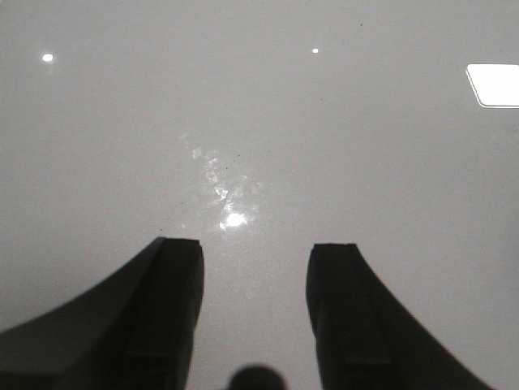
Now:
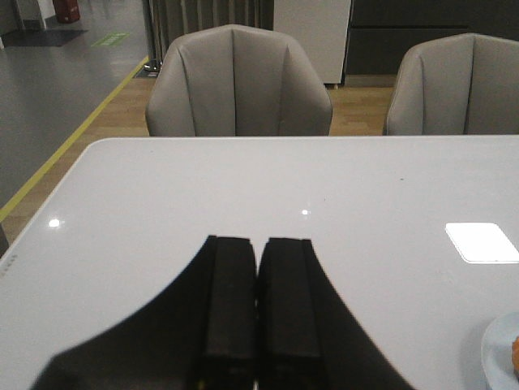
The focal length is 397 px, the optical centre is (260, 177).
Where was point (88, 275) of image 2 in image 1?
[44, 124]
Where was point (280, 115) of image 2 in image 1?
out of view
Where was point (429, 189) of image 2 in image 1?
[503, 13]
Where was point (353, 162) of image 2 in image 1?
out of view
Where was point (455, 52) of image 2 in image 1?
out of view
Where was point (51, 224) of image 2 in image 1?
out of view
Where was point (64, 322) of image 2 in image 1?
[15, 186]
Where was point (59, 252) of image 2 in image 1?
[5, 93]
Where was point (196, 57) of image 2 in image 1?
out of view
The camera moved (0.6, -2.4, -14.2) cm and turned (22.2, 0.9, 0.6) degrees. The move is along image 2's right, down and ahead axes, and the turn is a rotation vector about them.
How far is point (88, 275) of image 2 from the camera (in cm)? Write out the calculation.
Match in image 1: (44, 124)
Lens distortion: small
Without the rotation = (44, 124) rotated by (-22.2, -0.9, -0.6) degrees = (30, 283)
Disparity in x = 30 - 88 = -58 px
Pixels from centre = 30 - 260 = -230 px
Depth = (focal length * move right - pixels from centre * move ahead) / disparity = (397 * 0.6 - (-230) * (-14.2)) / (-58) = (238.2 - 3266) / (-58) = -3027.8 / (-58) = 52.2 cm
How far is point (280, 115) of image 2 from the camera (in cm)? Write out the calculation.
Match in image 1: out of view, so can't triangulate
Depth by eye ~ 110.1 cm
